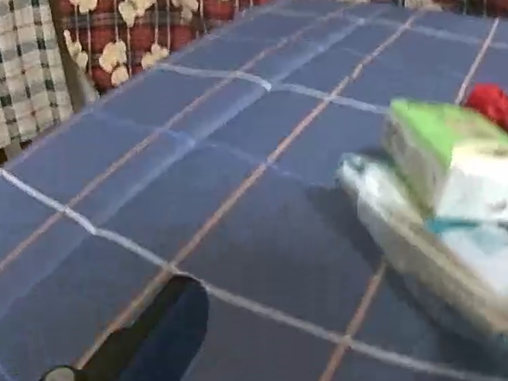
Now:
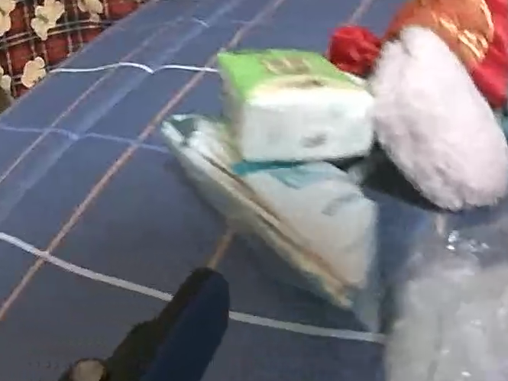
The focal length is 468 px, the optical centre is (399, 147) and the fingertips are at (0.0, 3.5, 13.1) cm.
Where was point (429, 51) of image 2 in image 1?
out of view
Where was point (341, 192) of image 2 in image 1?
out of view
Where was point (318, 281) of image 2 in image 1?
[503, 339]
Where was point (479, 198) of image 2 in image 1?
out of view
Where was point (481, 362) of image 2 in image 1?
out of view
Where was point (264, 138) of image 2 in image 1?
[457, 199]
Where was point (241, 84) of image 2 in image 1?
[436, 143]
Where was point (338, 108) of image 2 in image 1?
out of view
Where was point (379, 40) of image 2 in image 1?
out of view
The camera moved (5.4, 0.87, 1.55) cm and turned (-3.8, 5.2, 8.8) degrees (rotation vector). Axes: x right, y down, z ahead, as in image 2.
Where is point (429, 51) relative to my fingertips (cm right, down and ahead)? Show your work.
In image 1: out of view, so can't triangulate
Depth ≈ 18.9 cm
Right of the camera = (x - centre x) × depth / focal length = (429 - 399) × 18.9 / 468 = 1.2 cm
Down from the camera = (y - centre y) × depth / focal length = (51 - 147) × 18.9 / 468 = -3.9 cm
From the fingertips = (right, down, depth) - fingertips = (1.2, -3.9, 18.9) - (0.0, 3.5, 13.1) = (1.2, -7.4, 5.8) cm
Between the fingers? no
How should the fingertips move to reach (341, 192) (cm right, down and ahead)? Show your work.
In image 1: out of view, so can't triangulate
Depth ≈ 14.6 cm
Right of the camera = (x - centre x) × depth / focal length = (341 - 399) × 14.6 / 468 = -1.8 cm
Down from the camera = (y - centre y) × depth / focal length = (192 - 147) × 14.6 / 468 = 1.4 cm
From the fingertips = (right, down, depth) - fingertips = (-1.8, 1.4, 14.6) - (0.0, 3.5, 13.1) = (-1.8, -2.1, 1.5) cm
Between the fingers? no
